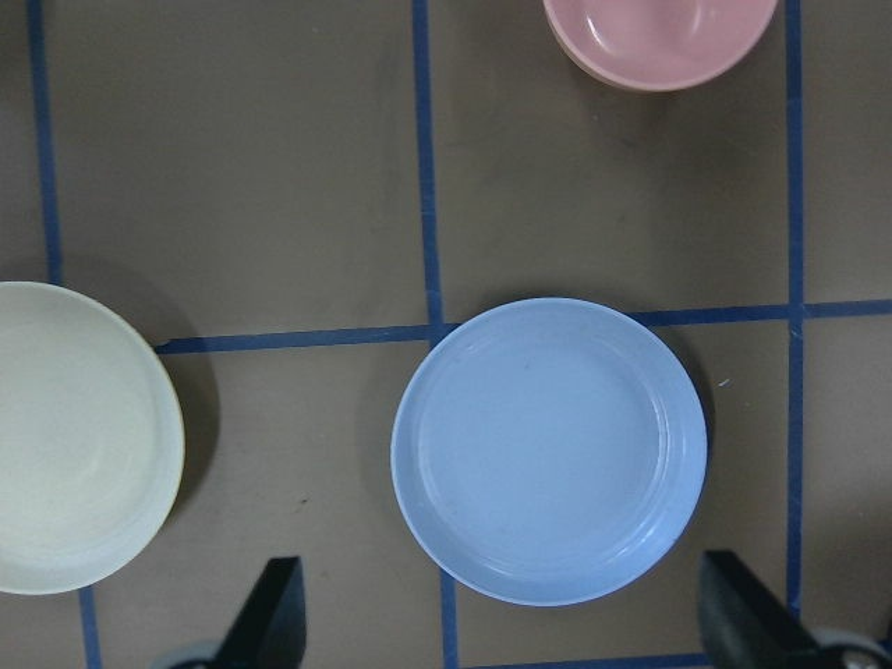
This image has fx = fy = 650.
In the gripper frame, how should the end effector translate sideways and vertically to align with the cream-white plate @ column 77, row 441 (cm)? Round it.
Left: 26cm / down: 4cm

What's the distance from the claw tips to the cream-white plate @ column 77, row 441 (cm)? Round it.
37cm

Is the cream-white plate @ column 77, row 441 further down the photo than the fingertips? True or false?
False

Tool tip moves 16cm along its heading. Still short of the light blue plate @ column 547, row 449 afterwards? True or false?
True

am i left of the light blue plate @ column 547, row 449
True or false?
True

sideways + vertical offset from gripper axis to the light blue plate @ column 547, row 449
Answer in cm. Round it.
Right: 5cm / down: 5cm

